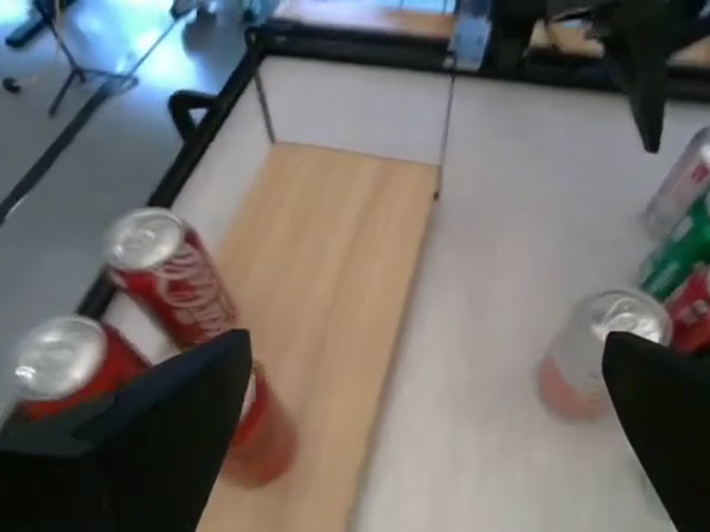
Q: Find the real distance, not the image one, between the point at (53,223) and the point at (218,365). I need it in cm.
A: ~204.8 cm.
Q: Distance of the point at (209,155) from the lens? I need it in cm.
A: ~62.6 cm.
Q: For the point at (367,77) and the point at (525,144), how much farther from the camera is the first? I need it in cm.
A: ~9.6 cm.
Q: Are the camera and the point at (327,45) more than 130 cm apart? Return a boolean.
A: False
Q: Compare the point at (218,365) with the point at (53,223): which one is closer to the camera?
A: The point at (218,365).
